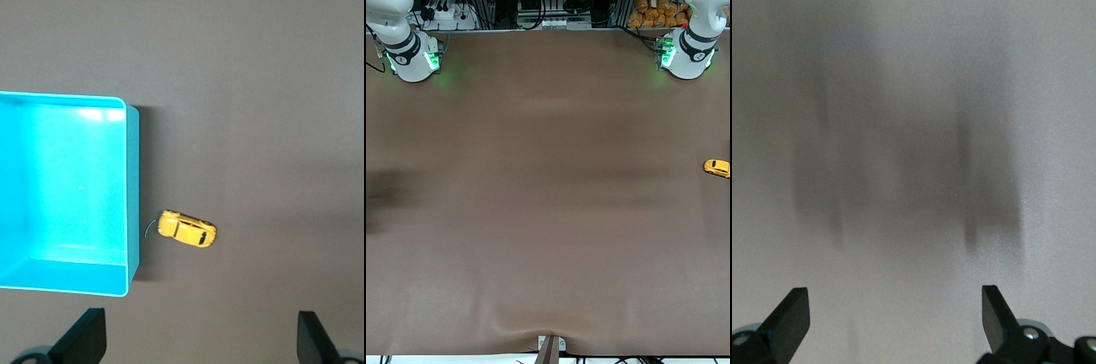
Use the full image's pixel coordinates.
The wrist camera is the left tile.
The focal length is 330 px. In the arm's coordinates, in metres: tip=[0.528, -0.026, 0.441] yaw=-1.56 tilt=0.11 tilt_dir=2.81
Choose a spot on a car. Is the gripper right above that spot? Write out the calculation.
Car: at (187, 228)
Going straight down, the gripper lands at: (225, 193)
Gap right in the image ≈ -0.069 m
Gap up in the image ≈ -0.057 m
Image right, in the arm's axes = (cos(yaw), sin(yaw)) = (cos(-1.56), sin(-1.56)) = (0.011, -1.000)
Image up, in the arm's axes = (-sin(yaw), cos(yaw)) = (1.000, 0.011)
Move = gap right × image right + gap up × image up = -0.069 × (0.011, -1.000) + (-0.057) × (1.000, 0.011) = (-0.058, 0.068) m
Goal = tip + move = (0.528, -0.026) + (-0.058, 0.068) = (0.470, 0.042) m
Length of the move = √((-0.058)² + 0.068²) = 0.089 m
Lined up (within 0.02 m)? 0.089 ≥ 0.02, so no
